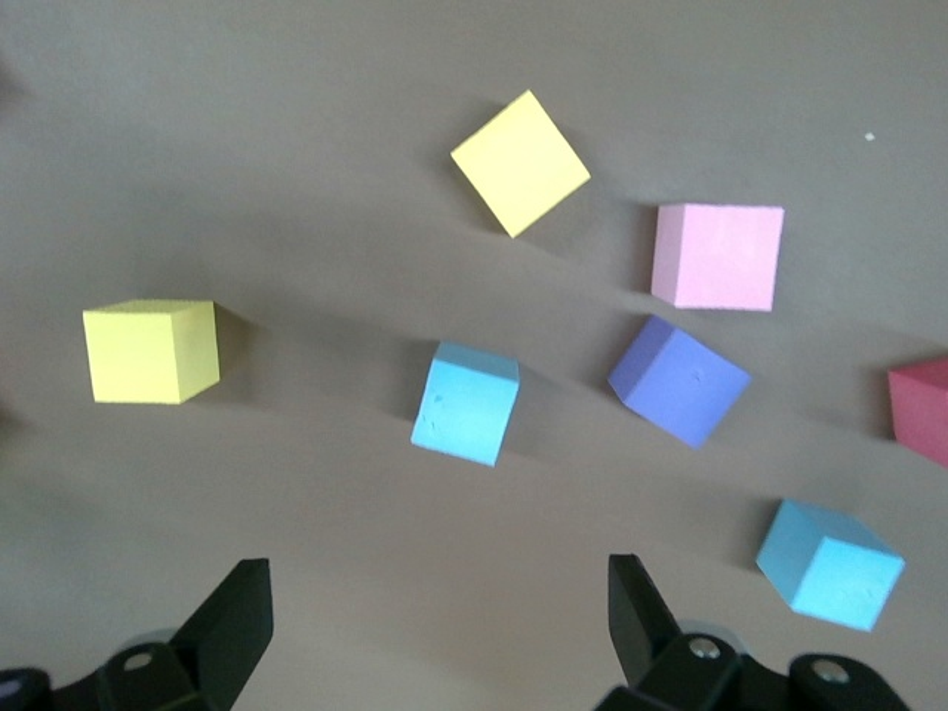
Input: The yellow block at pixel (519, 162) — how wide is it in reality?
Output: ~58 millimeters
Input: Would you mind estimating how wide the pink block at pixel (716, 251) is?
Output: ~76 millimeters
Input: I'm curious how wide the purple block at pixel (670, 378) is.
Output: ~76 millimeters
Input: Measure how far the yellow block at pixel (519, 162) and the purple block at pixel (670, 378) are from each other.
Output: ~166 millimeters
